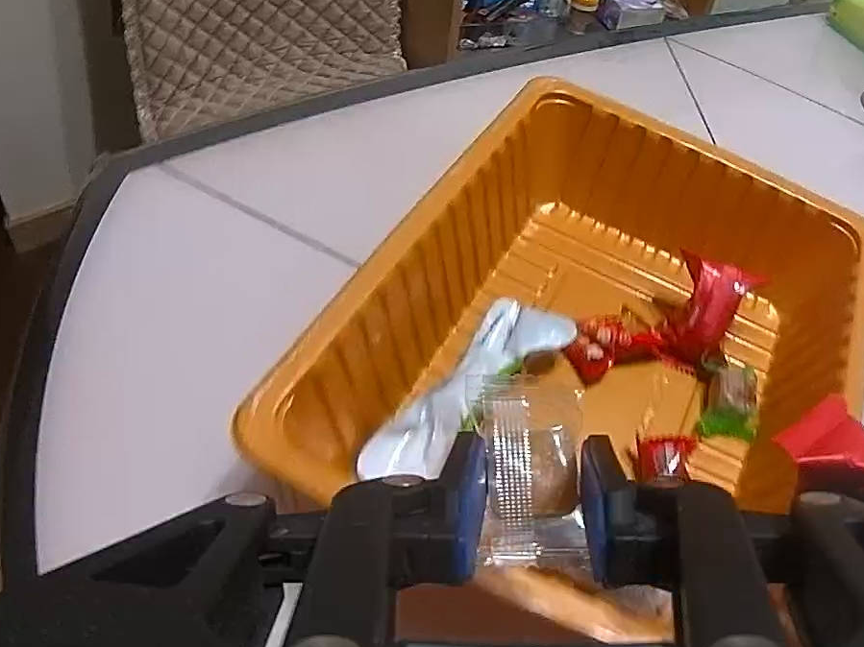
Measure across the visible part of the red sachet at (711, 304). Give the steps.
Physical span ~ 5.4 cm
Edge pixels: (692, 364), (725, 263)
Apparent span = sqrt((725 - 692)**2 + (364 - 263)**2) = 106 px
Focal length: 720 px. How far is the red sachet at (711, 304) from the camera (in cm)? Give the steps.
Distance from the camera = focal length * physical span / apparent span = 720 * 5.4 / 106 = 36.7 cm
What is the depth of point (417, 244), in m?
0.303
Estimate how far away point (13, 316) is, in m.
1.083
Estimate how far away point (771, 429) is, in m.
0.329
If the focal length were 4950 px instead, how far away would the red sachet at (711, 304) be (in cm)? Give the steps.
Distance from the camera = focal length * physical span / apparent span = 4950 * 5.4 / 106 = 252.2 cm
